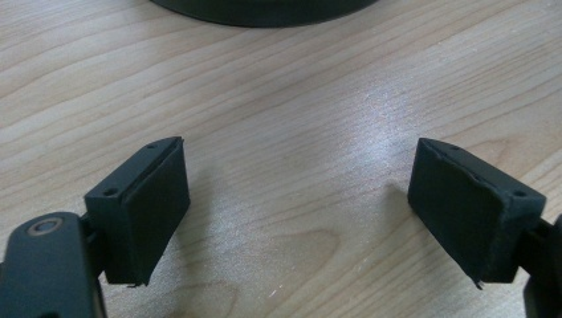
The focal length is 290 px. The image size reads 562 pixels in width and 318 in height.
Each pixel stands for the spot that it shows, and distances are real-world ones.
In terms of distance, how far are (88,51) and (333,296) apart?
145 millimetres

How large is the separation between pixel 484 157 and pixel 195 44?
0.428 feet

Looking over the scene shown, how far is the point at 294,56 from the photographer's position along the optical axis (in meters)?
0.130

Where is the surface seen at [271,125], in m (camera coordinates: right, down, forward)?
(-0.004, -0.014, 0.114)

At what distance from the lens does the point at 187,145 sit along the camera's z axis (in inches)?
4.35

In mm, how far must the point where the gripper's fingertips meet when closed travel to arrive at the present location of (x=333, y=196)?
16

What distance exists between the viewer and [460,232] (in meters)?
0.076

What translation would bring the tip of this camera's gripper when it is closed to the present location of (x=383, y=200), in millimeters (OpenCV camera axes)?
(27, 7, -12)

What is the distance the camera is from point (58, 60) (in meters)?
0.128

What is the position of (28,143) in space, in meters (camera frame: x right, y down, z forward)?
(-0.098, -0.006, 0.110)

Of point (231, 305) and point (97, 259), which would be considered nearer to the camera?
point (97, 259)

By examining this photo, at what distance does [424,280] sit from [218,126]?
0.090 meters

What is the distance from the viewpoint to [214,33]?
13.6 centimetres

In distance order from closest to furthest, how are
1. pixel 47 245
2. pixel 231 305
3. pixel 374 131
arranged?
pixel 47 245 < pixel 231 305 < pixel 374 131

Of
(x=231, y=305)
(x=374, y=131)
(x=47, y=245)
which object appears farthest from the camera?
(x=374, y=131)

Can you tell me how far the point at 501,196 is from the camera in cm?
6.4

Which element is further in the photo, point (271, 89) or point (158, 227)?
point (271, 89)

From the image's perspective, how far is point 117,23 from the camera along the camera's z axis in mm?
138

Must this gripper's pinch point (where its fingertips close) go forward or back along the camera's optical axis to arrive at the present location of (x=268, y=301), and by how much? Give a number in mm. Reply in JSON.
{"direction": "back", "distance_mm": 26}

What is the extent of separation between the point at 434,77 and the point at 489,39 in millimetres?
40

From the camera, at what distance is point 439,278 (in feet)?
0.298

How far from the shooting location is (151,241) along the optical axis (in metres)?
0.071

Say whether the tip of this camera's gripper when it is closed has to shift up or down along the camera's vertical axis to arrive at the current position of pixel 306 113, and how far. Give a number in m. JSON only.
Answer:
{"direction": "up", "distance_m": 0.026}

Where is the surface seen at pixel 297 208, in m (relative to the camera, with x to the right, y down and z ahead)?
(0.006, 0.017, 0.100)

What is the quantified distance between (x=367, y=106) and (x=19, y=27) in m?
0.166

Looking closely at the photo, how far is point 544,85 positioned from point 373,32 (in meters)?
0.077

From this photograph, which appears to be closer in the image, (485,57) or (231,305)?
(231,305)
